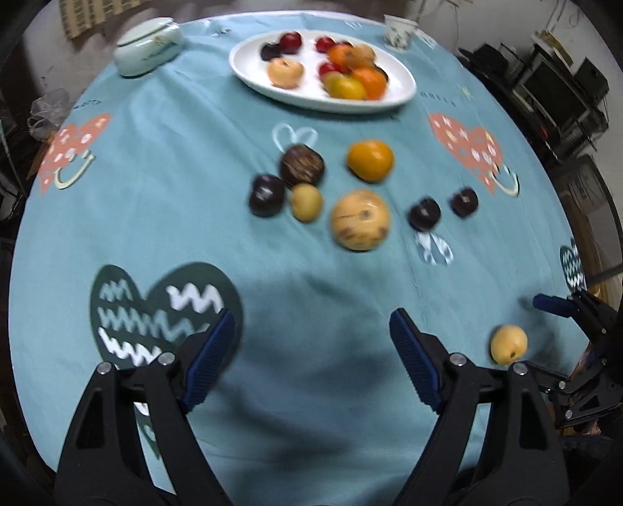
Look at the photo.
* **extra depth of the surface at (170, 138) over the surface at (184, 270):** 4.1 cm
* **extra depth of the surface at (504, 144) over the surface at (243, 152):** 8.6 cm
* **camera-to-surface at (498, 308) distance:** 18.3 cm
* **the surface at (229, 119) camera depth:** 21.5 cm
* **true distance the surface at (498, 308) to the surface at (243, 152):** 29.6 cm
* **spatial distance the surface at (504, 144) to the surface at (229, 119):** 43.4 cm
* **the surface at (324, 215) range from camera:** 19.2 cm
